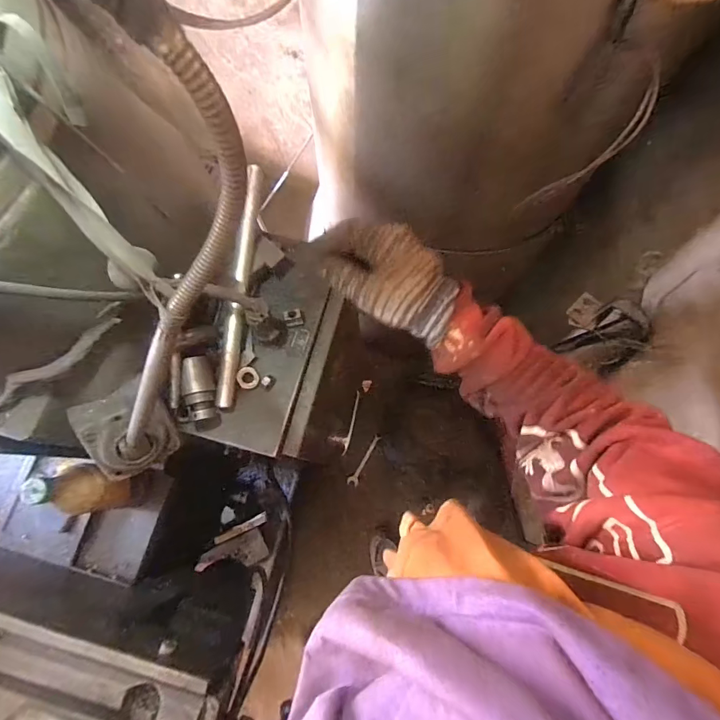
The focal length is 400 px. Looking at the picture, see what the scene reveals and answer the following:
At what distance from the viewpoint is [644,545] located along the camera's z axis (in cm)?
27.4

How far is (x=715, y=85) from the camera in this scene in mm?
609

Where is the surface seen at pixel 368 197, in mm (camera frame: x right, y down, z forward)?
(15, -290, 721)

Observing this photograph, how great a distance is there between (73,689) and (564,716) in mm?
521

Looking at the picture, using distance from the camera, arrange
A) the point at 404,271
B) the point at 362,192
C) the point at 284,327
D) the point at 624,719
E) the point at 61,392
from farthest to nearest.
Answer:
the point at 362,192
the point at 284,327
the point at 61,392
the point at 404,271
the point at 624,719

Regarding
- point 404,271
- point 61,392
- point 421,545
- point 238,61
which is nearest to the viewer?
point 421,545

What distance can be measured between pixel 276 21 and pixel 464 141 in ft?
2.454

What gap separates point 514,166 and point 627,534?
57.9cm

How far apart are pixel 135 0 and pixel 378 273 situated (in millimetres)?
266

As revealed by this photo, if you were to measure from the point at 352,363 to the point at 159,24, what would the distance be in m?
1.304

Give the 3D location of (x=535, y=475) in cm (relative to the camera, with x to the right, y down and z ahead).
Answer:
(18.7, 12.3, 43.1)

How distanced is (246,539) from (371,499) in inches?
16.56

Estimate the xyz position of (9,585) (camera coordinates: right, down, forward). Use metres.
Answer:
(-0.480, 0.309, 0.553)

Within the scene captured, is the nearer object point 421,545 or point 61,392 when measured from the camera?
point 421,545

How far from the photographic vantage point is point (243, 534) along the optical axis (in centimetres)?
116.5

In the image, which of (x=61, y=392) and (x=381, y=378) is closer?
(x=61, y=392)

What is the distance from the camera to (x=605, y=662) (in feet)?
0.556

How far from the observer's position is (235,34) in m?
1.063

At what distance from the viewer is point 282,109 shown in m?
1.263

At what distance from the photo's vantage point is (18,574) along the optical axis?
562 millimetres

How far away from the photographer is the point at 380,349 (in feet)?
4.664

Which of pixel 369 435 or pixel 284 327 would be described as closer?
pixel 284 327

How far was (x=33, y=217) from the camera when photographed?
30.4 centimetres
